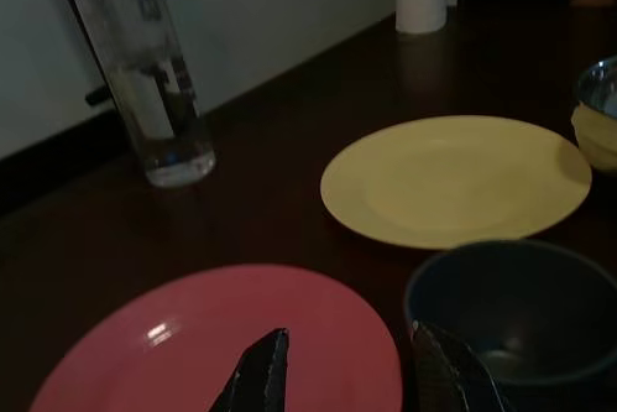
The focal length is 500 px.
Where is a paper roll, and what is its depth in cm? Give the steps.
Position in the image: (421, 3)
Edges: (397, 8), (445, 8)
Apparent size = 445 - 397 = 48 px
Physical size ≈ 7.1 cm
Distance = focal length * physical size / apparent size = 500 * 7.1 / 48 = 74.0 cm
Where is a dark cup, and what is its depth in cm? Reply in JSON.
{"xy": [542, 314], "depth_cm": 25.0}
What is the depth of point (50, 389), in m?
0.28
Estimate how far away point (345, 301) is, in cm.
29.5
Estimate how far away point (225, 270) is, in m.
0.34
